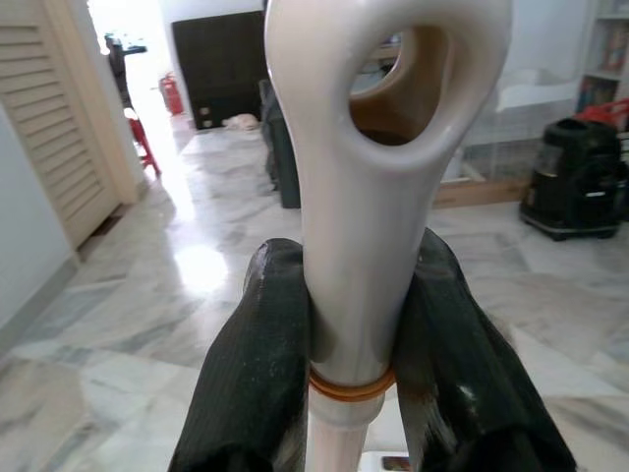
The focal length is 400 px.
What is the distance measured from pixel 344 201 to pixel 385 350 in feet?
0.127

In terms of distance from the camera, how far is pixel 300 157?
0.204 ft

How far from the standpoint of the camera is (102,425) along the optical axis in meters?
0.995

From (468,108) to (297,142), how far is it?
0.087 feet

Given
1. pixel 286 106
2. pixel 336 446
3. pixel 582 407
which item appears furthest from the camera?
pixel 582 407

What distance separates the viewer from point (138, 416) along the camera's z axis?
3.305 feet

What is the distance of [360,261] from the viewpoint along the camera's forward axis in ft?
0.218

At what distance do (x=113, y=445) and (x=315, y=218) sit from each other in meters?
1.123

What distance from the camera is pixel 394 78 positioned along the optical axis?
0.223 ft

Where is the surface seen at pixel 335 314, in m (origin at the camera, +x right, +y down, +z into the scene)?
(0.003, 0.015, 0.075)

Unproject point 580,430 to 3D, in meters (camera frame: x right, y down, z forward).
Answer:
(0.572, 0.427, 0.878)

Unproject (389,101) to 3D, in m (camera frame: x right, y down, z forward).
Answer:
(0.012, -0.023, 0.068)

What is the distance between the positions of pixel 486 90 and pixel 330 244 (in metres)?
0.034

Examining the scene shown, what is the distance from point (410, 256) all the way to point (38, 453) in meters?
1.226

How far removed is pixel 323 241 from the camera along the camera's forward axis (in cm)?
6.7

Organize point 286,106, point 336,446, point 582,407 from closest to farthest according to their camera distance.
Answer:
point 286,106
point 336,446
point 582,407

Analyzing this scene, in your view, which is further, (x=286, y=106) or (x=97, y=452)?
(x=97, y=452)

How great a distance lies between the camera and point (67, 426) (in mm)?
1005

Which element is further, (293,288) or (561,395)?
(561,395)

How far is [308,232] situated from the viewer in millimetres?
70

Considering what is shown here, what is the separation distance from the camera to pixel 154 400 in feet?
3.426

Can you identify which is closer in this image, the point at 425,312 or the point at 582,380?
the point at 425,312

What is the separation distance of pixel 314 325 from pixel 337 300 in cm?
1.1
